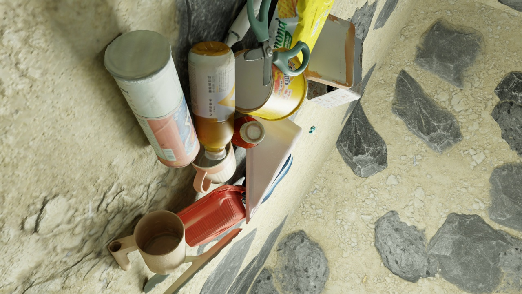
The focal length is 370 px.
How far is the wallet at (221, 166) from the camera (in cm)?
83.1
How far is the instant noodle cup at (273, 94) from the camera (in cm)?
68.1
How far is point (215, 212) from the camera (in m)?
0.76
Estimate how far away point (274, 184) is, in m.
1.04
